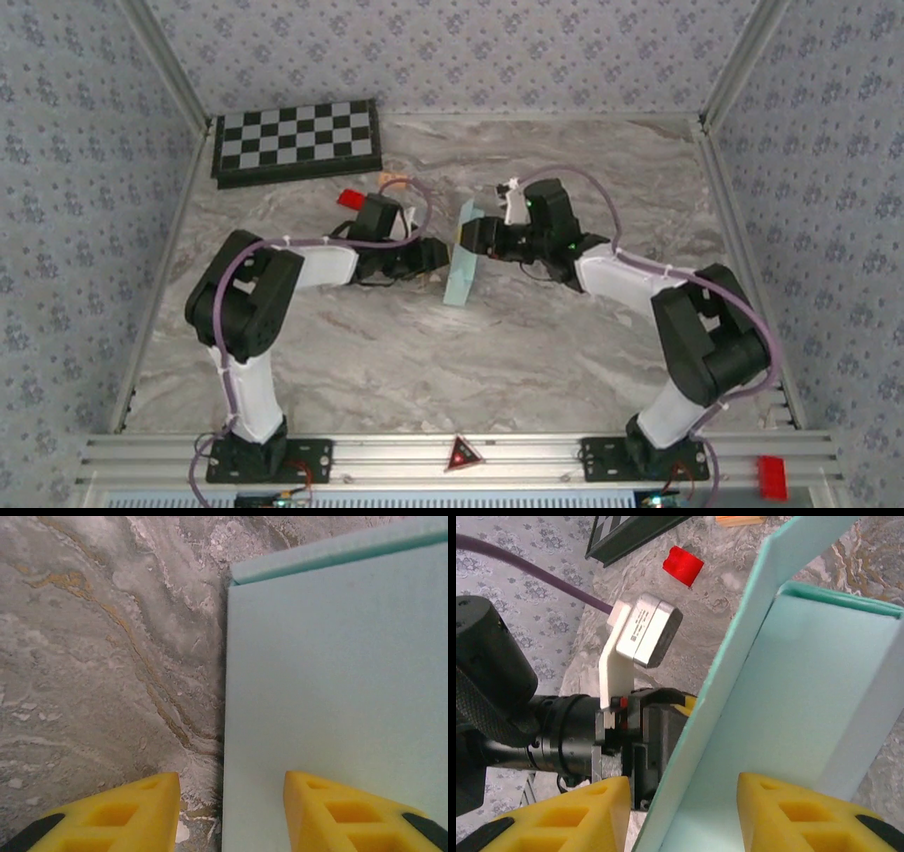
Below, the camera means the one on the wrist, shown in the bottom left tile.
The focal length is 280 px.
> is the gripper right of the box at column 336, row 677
no
